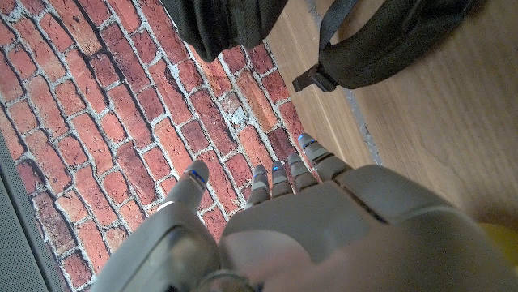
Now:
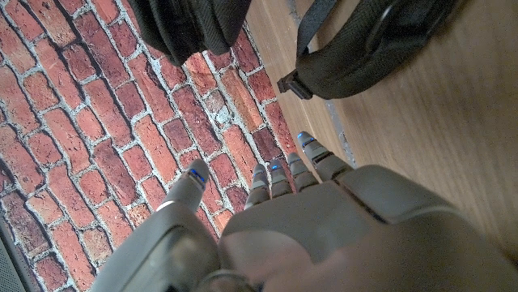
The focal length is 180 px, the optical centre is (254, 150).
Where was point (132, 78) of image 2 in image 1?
[152, 83]
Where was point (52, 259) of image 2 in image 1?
[77, 256]
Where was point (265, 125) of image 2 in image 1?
[280, 125]
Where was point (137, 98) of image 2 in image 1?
[157, 102]
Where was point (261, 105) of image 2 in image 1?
[276, 105]
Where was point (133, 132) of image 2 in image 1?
[153, 134]
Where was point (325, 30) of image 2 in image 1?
[347, 25]
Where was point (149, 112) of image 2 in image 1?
[168, 114]
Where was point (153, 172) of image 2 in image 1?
[171, 172]
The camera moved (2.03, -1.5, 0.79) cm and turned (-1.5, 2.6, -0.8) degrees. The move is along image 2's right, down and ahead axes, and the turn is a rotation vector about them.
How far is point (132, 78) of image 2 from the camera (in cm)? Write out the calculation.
In image 1: (152, 83)
Lens distortion: small, but non-square pixels can throw off triangulation
Depth ≈ 50.5 cm
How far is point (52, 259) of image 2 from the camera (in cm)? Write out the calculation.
In image 1: (77, 256)
Lens distortion: small, but non-square pixels can throw off triangulation
Depth ≈ 50.3 cm
